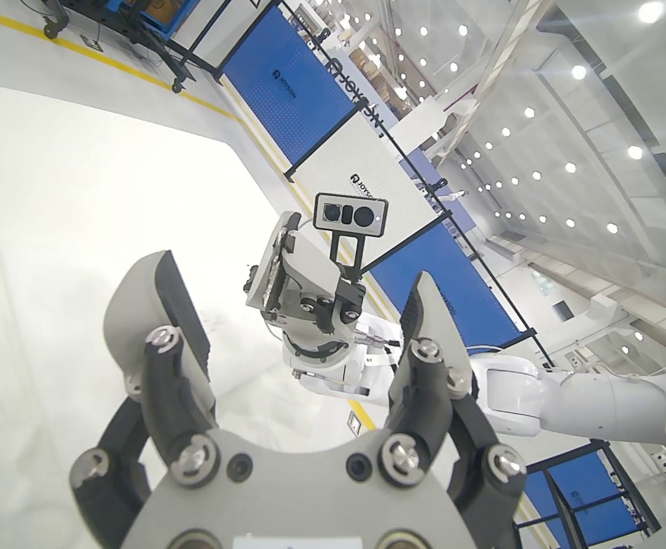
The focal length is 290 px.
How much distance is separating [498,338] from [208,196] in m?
3.537

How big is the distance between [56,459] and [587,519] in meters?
5.591

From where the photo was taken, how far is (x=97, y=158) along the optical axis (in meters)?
0.338

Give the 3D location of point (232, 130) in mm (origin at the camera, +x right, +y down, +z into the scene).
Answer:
(-1006, -1458, 2736)

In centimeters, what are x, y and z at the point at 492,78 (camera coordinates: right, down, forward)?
(263.9, -321.6, 466.4)

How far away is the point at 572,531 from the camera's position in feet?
4.384

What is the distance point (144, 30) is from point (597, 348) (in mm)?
7657

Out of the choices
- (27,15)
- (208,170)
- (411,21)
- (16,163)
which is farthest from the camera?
(411,21)

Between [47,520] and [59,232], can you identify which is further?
[59,232]

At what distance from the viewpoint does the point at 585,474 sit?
11.332 ft

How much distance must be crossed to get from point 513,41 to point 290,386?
5650 millimetres

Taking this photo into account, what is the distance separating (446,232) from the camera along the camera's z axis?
9.917 ft

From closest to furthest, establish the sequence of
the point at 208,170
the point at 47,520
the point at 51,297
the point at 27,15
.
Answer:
1. the point at 47,520
2. the point at 51,297
3. the point at 208,170
4. the point at 27,15

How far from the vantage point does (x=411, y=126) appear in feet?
17.475

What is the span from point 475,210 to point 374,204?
23.581ft

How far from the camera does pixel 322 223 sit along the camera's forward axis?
10.29 inches

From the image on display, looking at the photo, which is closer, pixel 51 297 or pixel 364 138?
pixel 51 297

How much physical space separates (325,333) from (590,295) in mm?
7144

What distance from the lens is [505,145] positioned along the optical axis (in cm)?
585.7

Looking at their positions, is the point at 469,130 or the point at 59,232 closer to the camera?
the point at 59,232

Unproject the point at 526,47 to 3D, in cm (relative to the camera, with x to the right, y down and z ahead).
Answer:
(284.8, -332.4, 405.8)

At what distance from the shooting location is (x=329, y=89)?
2.918 m

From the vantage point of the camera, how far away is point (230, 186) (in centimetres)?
60.2
